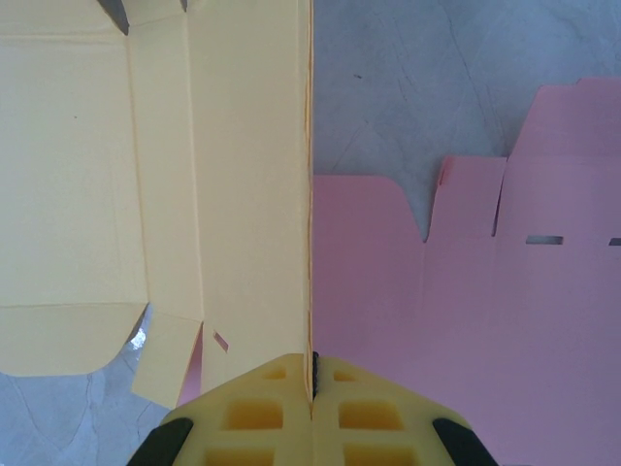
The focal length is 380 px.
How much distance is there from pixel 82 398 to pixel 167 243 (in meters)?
0.112

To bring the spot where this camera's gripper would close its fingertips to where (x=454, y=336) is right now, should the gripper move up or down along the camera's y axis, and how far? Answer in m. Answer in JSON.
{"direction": "down", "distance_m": 0.026}

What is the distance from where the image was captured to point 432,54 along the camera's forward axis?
0.656 ft

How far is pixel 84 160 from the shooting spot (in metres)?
0.193

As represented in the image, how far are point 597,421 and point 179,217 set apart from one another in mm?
282

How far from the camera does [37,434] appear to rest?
0.223m

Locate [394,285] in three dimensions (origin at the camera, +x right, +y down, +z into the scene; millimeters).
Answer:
(51, 30, 219)

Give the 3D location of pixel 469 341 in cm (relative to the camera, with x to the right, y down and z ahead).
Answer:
(9.8, 6.4, 22.7)

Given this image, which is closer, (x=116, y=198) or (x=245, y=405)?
(x=245, y=405)

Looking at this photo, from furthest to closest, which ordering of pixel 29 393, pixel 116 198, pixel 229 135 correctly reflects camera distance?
pixel 29 393
pixel 116 198
pixel 229 135

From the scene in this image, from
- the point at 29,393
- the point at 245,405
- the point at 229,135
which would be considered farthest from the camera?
the point at 29,393

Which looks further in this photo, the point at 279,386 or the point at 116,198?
the point at 116,198

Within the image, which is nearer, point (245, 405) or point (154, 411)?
point (245, 405)

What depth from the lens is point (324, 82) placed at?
0.200m

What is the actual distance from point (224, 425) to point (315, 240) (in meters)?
0.152

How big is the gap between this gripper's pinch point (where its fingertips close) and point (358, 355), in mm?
140

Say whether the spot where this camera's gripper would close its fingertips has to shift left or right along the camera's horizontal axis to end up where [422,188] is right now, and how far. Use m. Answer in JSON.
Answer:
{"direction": "right", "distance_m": 0.063}

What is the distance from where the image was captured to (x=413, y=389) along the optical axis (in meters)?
0.230

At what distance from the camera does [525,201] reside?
0.704 feet

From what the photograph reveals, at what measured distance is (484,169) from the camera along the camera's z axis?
0.211 m

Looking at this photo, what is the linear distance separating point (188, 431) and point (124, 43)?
190 millimetres

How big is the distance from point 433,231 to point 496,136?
0.062 m

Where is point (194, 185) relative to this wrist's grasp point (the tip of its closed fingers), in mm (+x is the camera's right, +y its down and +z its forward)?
(-55, -59, 92)

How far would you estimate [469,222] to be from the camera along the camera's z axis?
0.706ft

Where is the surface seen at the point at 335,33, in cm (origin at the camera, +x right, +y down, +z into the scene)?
(1.5, -10.4, 19.6)

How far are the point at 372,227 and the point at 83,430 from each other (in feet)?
0.680

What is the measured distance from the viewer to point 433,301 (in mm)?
222
